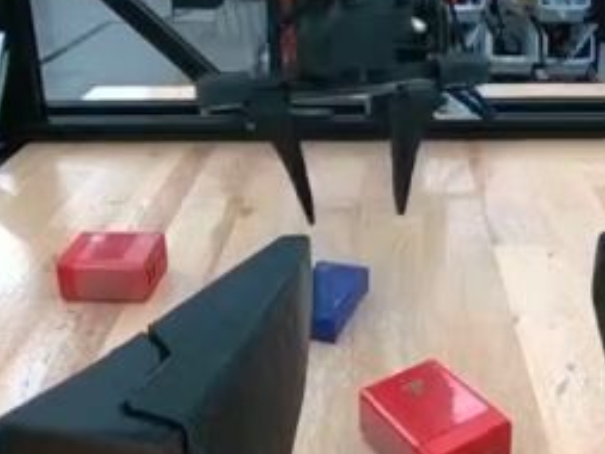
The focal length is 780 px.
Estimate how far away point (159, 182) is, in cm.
65.8
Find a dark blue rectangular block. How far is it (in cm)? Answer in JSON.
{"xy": [338, 275], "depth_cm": 47.3}
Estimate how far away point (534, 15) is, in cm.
230.0
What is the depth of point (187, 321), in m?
0.076
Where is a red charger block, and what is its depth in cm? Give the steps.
Pixel: (111, 268)
Opposite edges: (58, 266), (166, 266)
Apparent span = 166 - 58 = 108 px
True span ≈ 6.5 cm
Distance = focal length * true span / apparent span = 780 * 6.5 / 108 = 46.9 cm
